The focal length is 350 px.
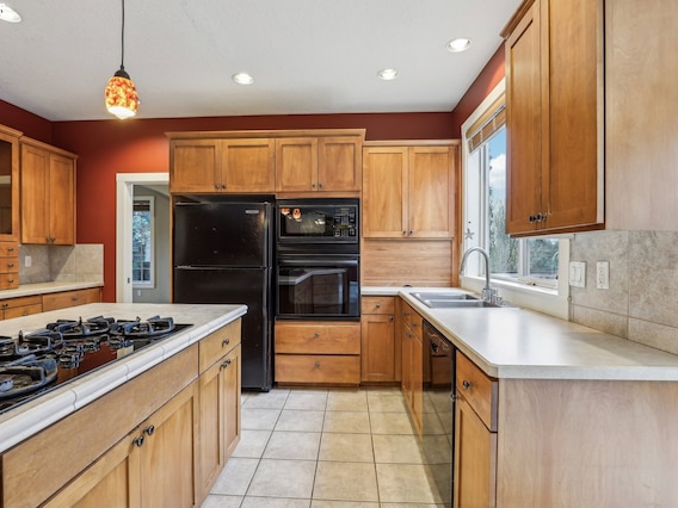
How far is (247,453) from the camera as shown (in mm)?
2141

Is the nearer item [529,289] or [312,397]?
[529,289]

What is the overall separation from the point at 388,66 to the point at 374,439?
8.86ft

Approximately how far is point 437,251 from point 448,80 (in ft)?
4.98

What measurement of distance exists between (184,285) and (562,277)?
2755mm

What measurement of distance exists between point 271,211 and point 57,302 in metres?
2.20

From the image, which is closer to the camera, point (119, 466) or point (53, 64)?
point (119, 466)

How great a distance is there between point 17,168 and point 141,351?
3.24m

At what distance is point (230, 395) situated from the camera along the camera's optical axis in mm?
1946

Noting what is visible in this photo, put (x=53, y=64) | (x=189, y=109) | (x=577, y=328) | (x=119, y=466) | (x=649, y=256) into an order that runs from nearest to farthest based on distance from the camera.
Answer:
(x=119, y=466)
(x=649, y=256)
(x=577, y=328)
(x=53, y=64)
(x=189, y=109)

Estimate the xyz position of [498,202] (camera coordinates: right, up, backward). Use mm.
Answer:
(1285, 420, -2886)

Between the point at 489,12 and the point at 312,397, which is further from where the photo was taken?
the point at 312,397

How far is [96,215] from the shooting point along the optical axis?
12.6 feet

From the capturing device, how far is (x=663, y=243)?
47.9 inches

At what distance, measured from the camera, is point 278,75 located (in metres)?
2.90

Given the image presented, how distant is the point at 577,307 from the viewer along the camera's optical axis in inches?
65.9

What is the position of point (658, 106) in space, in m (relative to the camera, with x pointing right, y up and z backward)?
(0.96, 0.44, -1.08)

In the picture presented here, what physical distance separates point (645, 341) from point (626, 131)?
745mm

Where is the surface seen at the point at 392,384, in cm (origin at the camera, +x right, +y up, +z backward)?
(47, -117, -319)

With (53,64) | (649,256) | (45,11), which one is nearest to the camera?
(649,256)

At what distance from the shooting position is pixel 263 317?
9.92 feet

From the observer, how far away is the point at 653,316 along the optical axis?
1.25 m

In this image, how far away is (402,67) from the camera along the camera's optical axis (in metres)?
2.77
